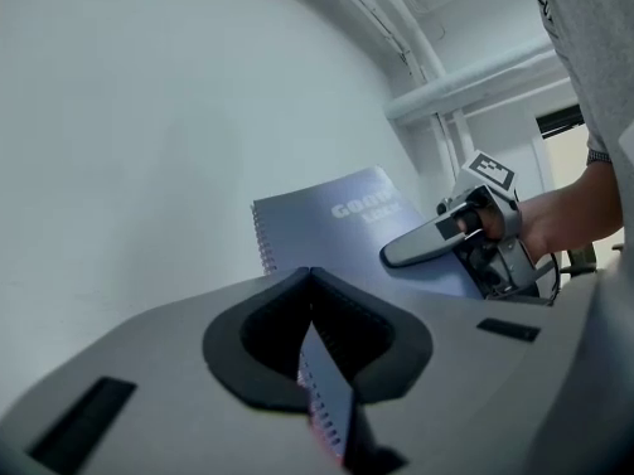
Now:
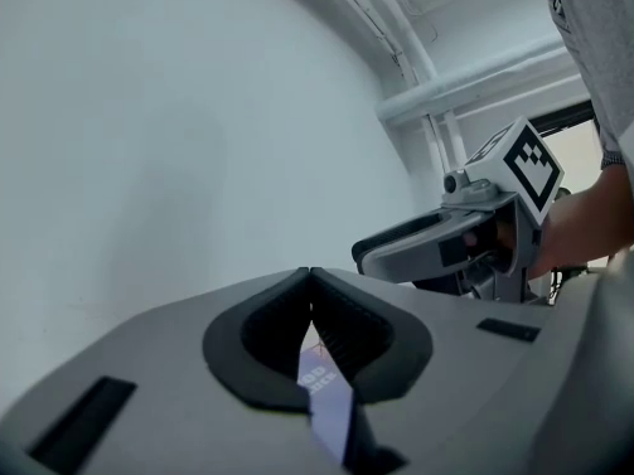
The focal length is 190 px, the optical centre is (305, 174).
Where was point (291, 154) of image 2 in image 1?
[299, 155]
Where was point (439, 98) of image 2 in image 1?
[447, 97]
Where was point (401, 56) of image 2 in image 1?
[409, 54]
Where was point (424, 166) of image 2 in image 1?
[433, 165]
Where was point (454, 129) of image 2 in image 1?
[463, 127]
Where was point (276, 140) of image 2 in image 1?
[284, 142]
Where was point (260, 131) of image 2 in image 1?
[268, 134]
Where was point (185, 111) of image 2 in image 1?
[198, 116]
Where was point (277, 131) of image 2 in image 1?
[285, 133]
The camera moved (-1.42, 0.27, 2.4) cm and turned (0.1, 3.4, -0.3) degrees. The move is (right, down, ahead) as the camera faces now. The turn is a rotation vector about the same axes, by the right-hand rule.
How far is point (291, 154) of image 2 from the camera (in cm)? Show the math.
In image 1: (299, 155)
Lens distortion: small
Without the rotation = (299, 155) rotated by (-0.1, -3.4, 0.3) degrees = (288, 155)
Parallax in x = 288 - 291 = -3 px, too small to triangulate
Depth: about 68.1 cm
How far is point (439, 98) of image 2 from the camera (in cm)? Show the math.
In image 1: (447, 97)
Lens distortion: too large to triangulate
Depth: about 112.5 cm
